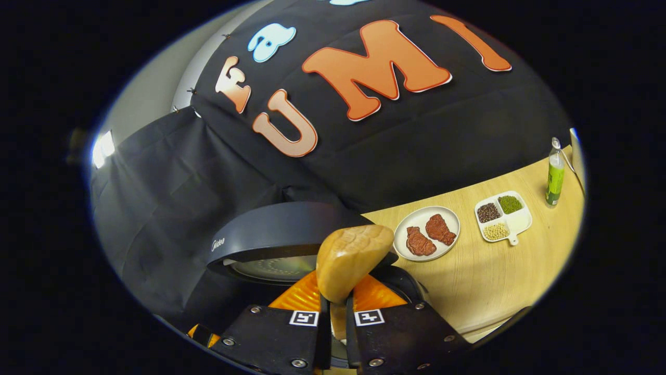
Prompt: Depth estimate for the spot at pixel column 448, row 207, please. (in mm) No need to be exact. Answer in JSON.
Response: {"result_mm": 459}

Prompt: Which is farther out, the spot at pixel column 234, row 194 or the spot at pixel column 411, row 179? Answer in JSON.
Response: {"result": "spot at pixel column 234, row 194"}

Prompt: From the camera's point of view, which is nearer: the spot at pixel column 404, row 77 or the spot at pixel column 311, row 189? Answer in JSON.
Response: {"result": "spot at pixel column 404, row 77"}

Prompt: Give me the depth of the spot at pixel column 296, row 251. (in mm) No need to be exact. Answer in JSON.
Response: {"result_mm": 100}

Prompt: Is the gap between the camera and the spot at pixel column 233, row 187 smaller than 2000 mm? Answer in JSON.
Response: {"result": true}

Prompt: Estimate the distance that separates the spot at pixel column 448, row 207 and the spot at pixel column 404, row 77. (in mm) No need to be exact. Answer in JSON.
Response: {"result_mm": 475}

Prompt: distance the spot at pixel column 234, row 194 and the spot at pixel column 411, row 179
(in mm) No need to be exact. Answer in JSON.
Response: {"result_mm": 894}

